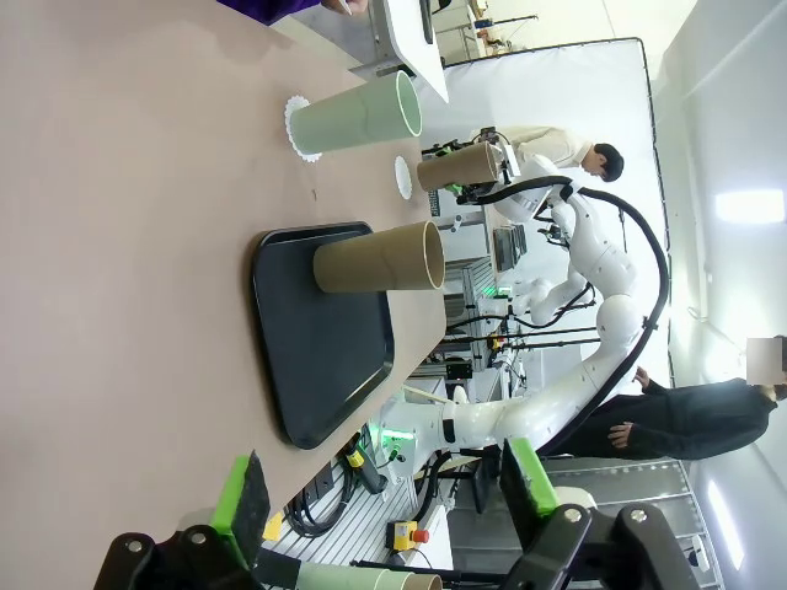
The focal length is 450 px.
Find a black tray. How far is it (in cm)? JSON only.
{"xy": [326, 343], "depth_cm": 59.4}
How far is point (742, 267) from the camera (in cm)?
258.6
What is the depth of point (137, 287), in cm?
32.2
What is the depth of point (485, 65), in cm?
308.5
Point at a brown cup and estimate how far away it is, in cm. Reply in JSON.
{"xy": [400, 258], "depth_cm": 51.9}
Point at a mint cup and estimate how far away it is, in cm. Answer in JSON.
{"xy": [378, 111], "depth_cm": 50.0}
